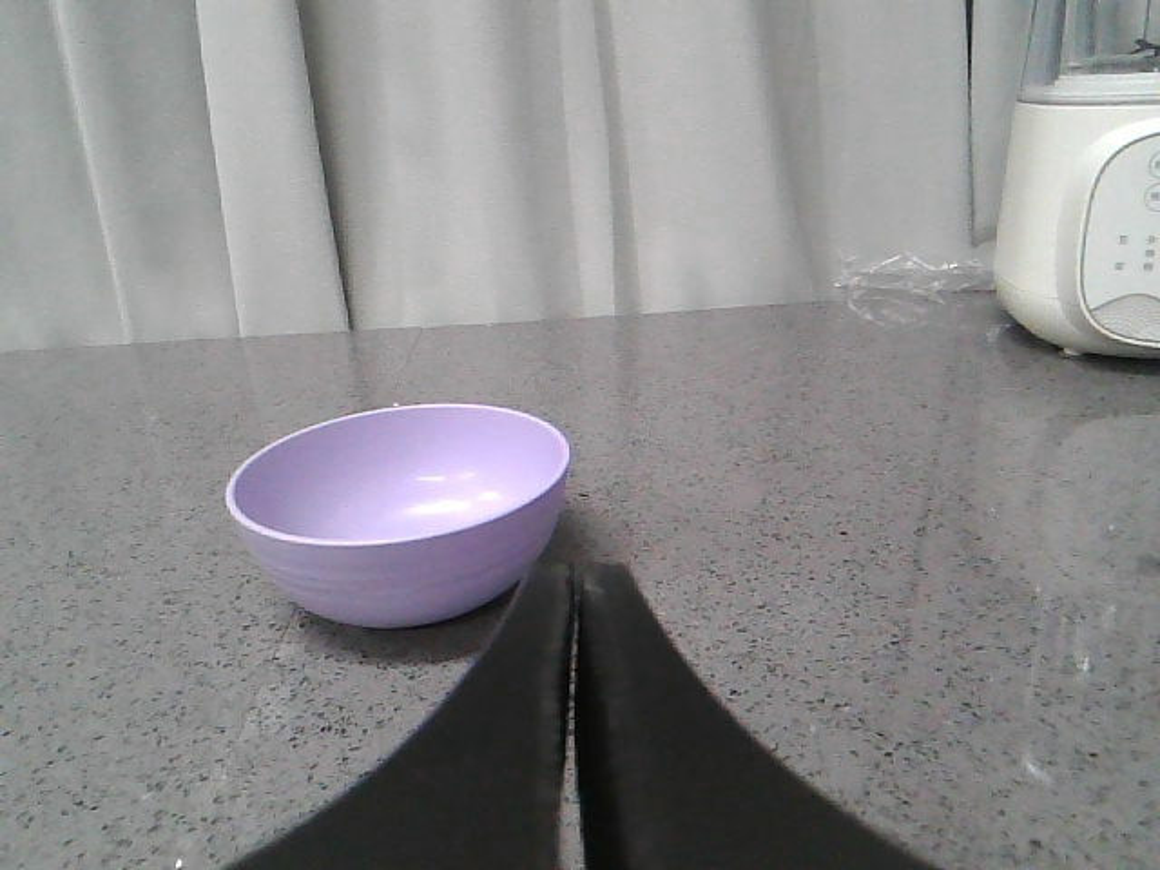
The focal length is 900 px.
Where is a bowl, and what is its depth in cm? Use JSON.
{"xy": [401, 510], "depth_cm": 40.6}
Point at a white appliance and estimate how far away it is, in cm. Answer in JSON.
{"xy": [1088, 202], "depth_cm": 54.8}
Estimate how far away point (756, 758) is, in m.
0.075
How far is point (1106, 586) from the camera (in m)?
0.356
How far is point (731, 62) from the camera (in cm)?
73.7
